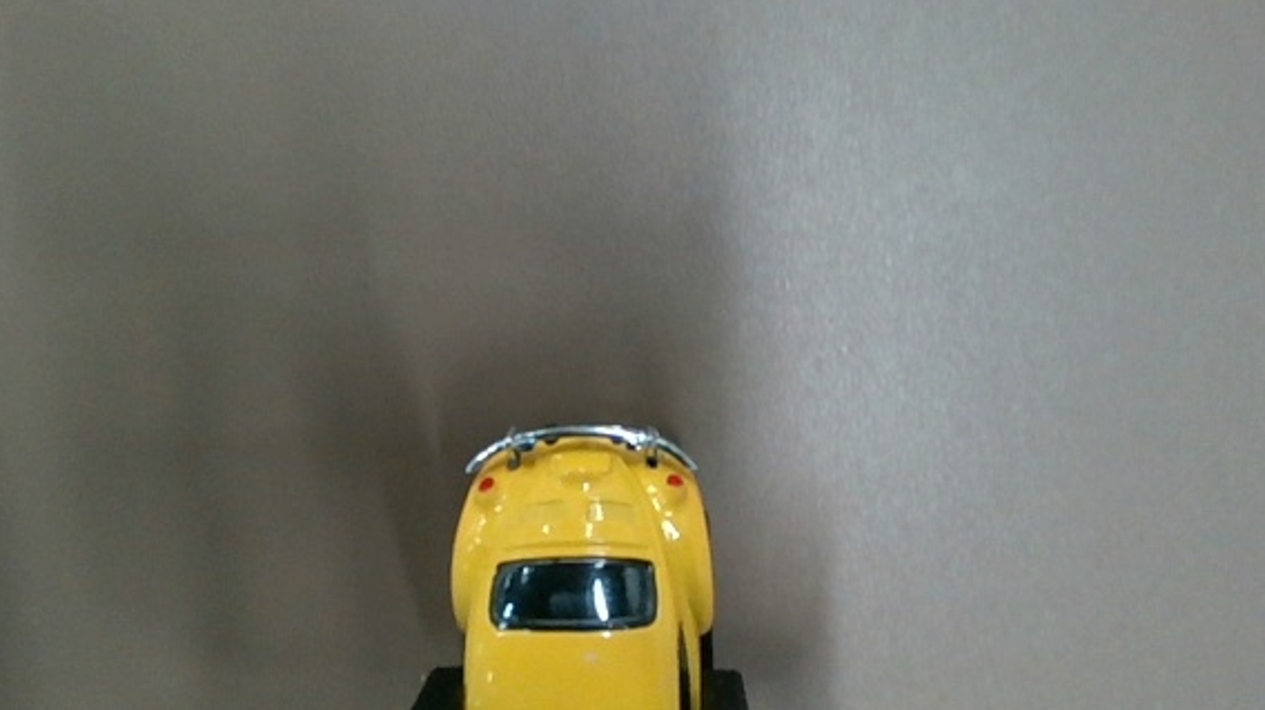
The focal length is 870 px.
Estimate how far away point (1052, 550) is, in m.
0.161
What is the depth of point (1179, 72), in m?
0.149
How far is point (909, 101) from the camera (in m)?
0.151
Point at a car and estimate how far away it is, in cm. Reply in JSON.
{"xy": [580, 604], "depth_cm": 13.0}
